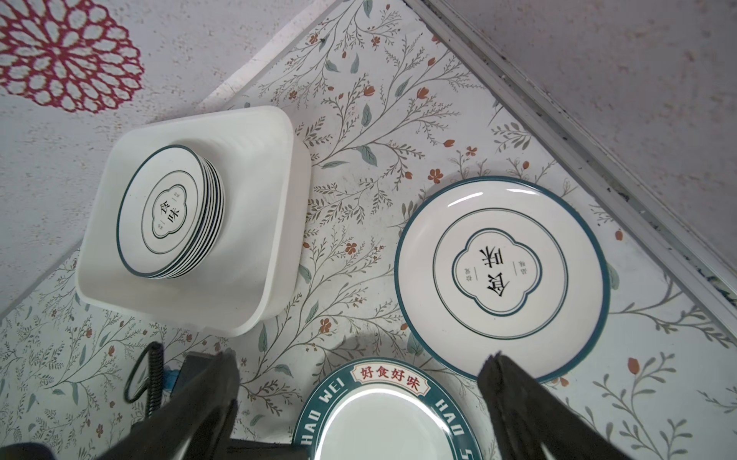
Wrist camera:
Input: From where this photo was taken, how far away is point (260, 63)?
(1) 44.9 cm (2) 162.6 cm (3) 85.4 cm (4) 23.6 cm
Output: (1) 44.9 cm
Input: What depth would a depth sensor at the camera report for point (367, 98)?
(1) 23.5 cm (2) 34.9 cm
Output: (2) 34.9 cm
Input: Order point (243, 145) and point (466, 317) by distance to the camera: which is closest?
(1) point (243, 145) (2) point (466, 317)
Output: (2) point (466, 317)
